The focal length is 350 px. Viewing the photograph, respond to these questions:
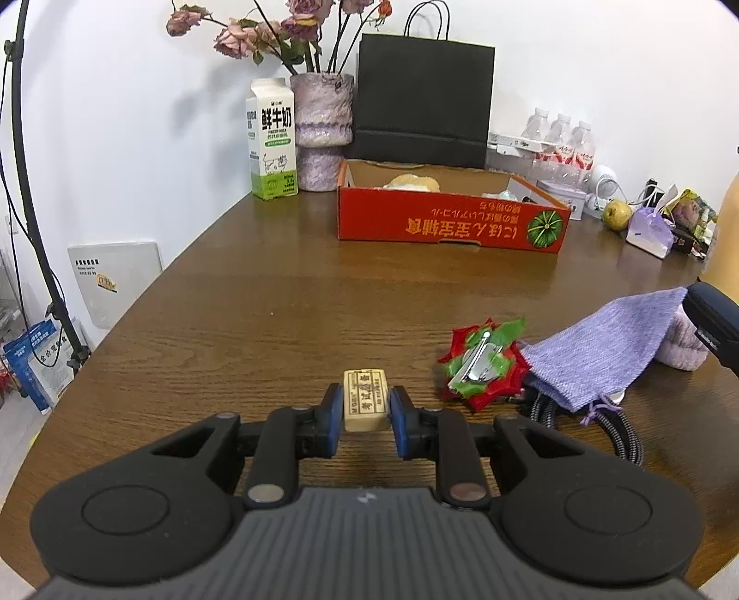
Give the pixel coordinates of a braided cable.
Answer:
(619, 432)

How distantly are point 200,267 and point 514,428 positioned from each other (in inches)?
15.08

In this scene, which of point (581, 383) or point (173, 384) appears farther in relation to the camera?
point (173, 384)

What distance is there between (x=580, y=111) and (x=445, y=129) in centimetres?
39.2

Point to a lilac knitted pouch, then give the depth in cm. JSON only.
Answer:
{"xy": [610, 344], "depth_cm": 21.3}

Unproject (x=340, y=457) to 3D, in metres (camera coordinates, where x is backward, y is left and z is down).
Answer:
(-0.185, 0.016, 0.086)

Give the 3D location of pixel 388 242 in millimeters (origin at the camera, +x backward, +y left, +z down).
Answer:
(-444, -27, -85)

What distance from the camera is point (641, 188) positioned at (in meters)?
0.69

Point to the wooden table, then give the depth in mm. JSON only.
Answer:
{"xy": [259, 314], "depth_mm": 299}

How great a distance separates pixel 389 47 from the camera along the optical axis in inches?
19.70

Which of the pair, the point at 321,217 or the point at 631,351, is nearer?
the point at 631,351

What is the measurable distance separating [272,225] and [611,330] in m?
0.45

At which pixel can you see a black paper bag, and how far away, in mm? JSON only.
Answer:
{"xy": [423, 97], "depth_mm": 548}

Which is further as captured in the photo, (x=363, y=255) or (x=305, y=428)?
(x=363, y=255)

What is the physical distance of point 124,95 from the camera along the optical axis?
598 mm

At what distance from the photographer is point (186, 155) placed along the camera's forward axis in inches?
27.83

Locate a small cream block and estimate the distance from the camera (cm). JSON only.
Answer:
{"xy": [366, 400], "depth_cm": 15.0}

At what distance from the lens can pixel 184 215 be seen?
79.4 cm

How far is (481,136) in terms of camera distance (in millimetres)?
576

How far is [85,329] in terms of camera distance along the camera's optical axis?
3.361 ft

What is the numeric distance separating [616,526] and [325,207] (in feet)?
1.91

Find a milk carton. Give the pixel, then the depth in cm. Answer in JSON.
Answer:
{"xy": [273, 139], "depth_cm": 55.3}

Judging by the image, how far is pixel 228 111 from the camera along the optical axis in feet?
2.14
